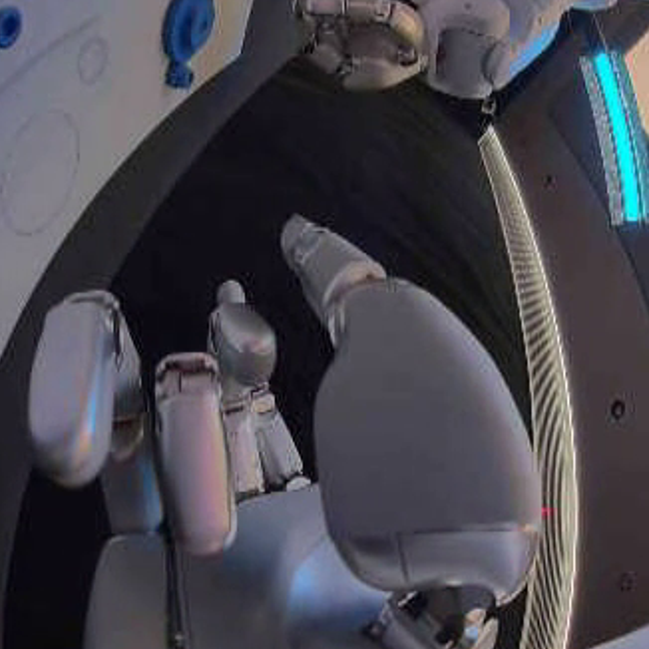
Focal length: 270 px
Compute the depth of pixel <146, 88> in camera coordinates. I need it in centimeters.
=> 15.6 cm.
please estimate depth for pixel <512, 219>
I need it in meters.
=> 1.876 m.
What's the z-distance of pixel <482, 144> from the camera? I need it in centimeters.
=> 230.8 cm.
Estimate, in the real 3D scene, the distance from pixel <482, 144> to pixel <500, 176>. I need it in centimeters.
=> 48.6 cm.
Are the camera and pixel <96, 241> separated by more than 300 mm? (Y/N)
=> N.
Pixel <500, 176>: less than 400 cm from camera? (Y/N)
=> Y.
